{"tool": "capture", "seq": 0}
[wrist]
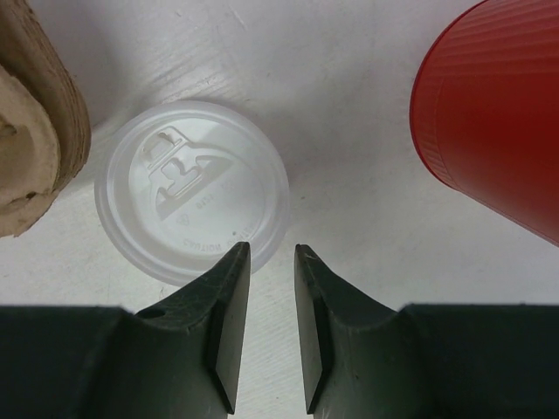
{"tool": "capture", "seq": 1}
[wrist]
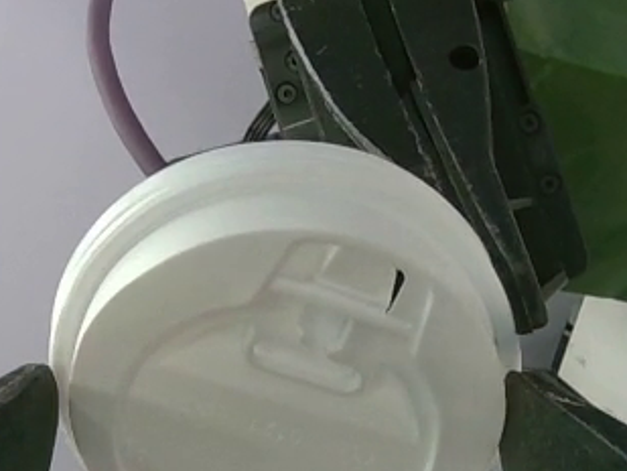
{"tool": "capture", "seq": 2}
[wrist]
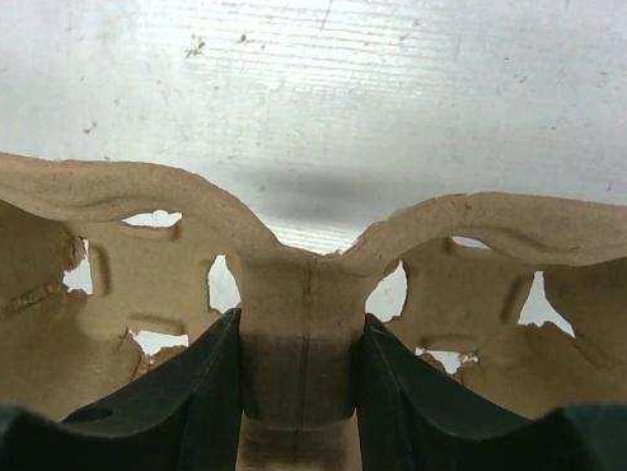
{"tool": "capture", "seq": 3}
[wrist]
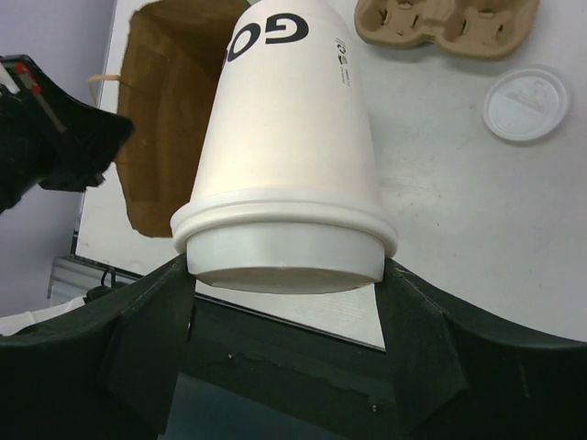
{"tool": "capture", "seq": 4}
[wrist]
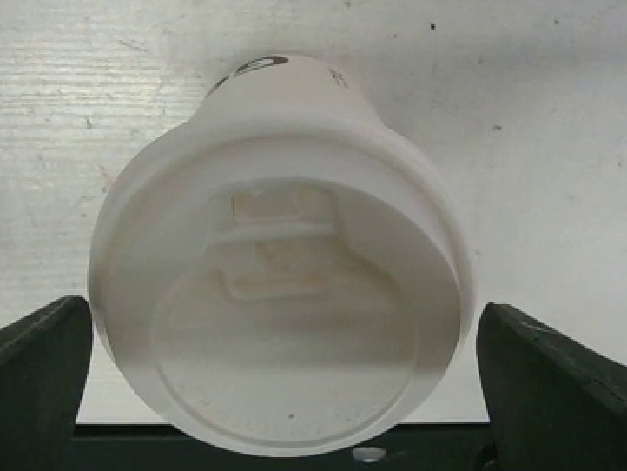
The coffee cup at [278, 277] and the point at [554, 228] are 17cm apart.
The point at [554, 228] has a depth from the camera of 28cm.
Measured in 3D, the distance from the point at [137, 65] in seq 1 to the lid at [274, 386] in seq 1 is 62cm.
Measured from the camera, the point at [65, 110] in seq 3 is 27cm away.
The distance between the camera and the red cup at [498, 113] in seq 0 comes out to 12cm.
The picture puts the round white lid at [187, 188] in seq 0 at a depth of 18cm.
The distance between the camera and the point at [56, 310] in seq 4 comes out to 13cm.
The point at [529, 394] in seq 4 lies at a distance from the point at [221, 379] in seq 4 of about 6cm.
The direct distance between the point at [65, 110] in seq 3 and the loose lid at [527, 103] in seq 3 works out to 50cm.
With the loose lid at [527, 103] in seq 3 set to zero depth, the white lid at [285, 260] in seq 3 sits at -34cm.
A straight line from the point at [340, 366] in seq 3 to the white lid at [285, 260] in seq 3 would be 48cm long.
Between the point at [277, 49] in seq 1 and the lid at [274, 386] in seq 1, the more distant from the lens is the point at [277, 49] in seq 1.
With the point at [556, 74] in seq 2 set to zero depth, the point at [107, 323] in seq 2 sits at -8cm.
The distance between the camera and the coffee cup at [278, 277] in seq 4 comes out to 14cm.
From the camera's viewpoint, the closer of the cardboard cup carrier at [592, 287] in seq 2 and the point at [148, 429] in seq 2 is the point at [148, 429] in seq 2.
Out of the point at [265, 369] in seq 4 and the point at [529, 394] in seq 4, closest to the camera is the point at [529, 394] in seq 4.
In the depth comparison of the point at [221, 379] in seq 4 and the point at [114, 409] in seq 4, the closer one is the point at [221, 379] in seq 4.
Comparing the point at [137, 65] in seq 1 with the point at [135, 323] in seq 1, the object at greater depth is the point at [137, 65] in seq 1.
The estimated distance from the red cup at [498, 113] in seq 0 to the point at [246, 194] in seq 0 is 12cm.
